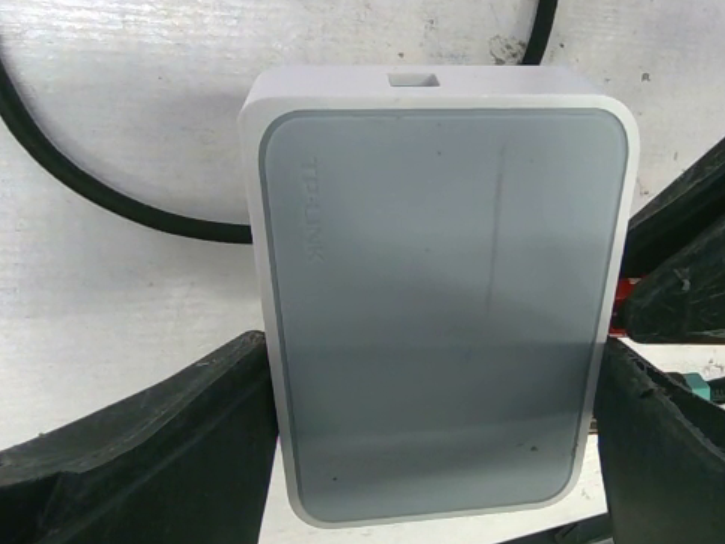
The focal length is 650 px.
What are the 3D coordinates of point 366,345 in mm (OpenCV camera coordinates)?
(1, 15, 129)

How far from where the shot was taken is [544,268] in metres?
0.121

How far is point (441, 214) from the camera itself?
0.115 metres

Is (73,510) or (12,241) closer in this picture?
(73,510)

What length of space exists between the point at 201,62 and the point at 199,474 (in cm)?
13.8

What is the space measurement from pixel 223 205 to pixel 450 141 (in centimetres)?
12.5

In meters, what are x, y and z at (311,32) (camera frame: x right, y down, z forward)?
(-0.015, -0.076, 0.211)

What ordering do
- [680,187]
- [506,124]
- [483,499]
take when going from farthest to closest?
[483,499]
[680,187]
[506,124]

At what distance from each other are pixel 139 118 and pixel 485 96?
0.131m

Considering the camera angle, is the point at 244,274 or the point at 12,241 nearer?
the point at 12,241

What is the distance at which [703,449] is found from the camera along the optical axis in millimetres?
76

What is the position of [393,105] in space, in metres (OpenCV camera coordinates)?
(0.005, -0.027, 0.106)

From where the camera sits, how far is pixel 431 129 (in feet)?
0.352

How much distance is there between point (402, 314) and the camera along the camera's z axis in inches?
4.92

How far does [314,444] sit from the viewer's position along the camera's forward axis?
0.464ft

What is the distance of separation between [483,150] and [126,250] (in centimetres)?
14.0

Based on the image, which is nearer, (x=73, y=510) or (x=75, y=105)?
(x=73, y=510)

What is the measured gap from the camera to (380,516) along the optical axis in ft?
0.505

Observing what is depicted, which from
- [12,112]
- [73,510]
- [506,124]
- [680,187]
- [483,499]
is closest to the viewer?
[73,510]

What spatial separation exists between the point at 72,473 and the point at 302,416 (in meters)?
0.064

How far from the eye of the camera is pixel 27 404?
0.218 meters

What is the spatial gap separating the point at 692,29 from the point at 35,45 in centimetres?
24.2

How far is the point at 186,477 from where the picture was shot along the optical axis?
0.102 m
